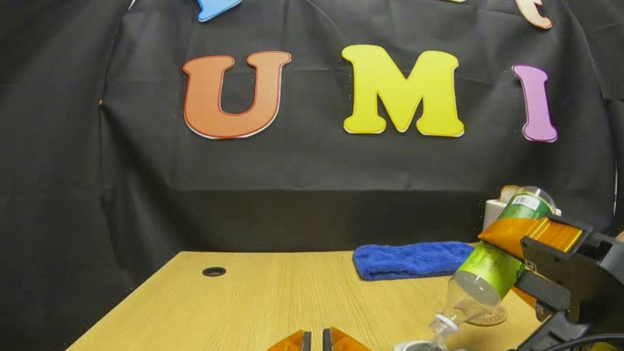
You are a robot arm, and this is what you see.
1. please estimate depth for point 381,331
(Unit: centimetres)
About 33.6 cm from the camera.
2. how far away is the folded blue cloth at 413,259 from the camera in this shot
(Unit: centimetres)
Looks like 55.7 cm.
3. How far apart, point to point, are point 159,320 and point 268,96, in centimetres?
About 62.8 cm, straight-line.
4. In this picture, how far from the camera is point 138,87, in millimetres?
Somewhere near 696 mm.
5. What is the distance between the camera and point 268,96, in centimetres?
Its depth is about 73.4 cm.
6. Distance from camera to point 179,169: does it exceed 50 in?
No
